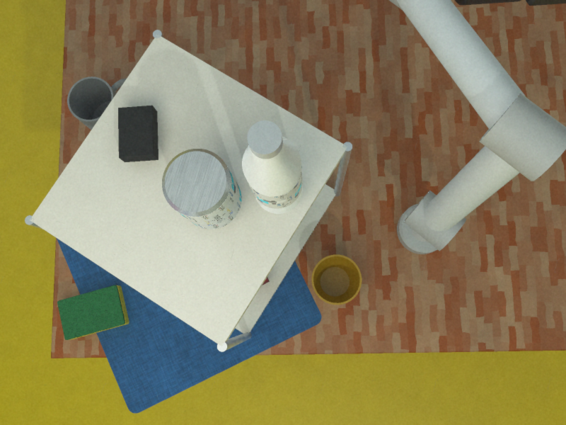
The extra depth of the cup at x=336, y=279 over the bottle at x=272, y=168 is 46.0 centimetres.
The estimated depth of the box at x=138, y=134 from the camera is 73.8 centimetres.
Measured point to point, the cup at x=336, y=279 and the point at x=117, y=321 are 37.3 centimetres apart.
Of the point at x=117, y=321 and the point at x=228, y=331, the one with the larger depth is the point at x=117, y=321.
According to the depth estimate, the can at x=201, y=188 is 63.7 centimetres from the camera.
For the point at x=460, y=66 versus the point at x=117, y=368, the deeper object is the point at x=117, y=368.
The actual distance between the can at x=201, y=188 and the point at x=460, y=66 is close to 31.3 centimetres.
